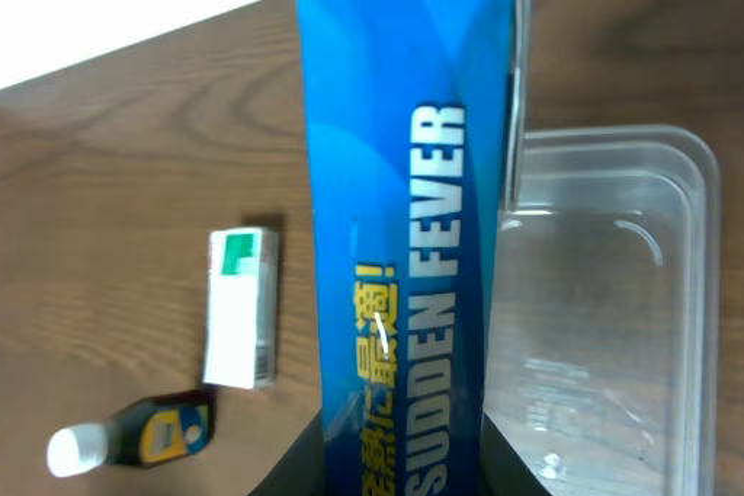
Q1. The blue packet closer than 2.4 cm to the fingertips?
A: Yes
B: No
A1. B

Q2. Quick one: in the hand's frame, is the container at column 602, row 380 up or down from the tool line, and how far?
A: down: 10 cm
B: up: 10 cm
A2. A

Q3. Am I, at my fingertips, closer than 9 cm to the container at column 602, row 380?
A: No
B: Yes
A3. A

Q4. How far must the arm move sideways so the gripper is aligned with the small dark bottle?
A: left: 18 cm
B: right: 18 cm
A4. A

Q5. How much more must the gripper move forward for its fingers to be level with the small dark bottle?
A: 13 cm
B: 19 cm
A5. B

